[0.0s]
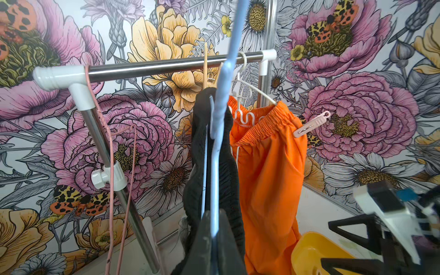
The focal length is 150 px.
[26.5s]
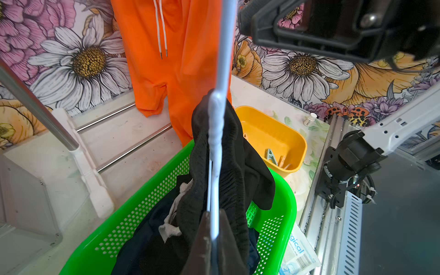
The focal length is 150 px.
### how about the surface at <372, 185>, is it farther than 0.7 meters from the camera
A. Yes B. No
B.

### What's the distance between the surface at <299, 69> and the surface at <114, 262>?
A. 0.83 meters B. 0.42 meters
A.

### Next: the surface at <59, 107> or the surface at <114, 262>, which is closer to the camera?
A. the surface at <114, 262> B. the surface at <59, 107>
A.

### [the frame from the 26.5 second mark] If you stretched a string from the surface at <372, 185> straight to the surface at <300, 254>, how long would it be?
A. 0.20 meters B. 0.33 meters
B.

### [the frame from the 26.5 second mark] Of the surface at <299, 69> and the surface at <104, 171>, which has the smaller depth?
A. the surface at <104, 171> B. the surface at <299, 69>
A.

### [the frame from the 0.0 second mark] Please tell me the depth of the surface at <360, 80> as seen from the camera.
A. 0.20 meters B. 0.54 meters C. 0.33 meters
B.

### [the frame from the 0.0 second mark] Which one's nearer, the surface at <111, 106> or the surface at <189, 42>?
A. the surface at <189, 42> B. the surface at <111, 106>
B.

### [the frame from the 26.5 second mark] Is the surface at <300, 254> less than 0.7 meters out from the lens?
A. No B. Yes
B.

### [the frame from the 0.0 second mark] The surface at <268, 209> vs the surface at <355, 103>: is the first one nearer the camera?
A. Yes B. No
A.

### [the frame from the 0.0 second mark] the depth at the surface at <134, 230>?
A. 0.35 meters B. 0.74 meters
A.

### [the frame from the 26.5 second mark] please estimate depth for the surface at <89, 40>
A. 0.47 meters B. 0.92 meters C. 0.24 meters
A.

